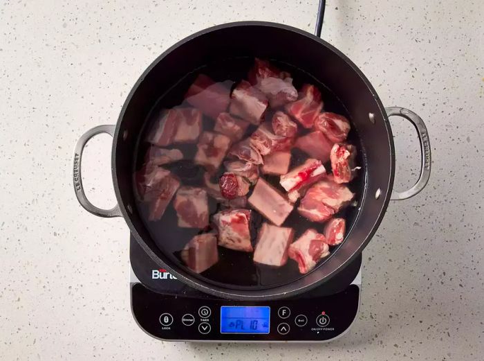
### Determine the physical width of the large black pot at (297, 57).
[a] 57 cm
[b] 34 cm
b

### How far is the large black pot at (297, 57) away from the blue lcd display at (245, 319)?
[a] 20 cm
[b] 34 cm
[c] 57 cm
b

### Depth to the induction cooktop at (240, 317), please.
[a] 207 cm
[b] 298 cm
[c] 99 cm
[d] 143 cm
c

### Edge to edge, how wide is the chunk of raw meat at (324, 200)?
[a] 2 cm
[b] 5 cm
b

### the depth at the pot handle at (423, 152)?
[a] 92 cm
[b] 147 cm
a

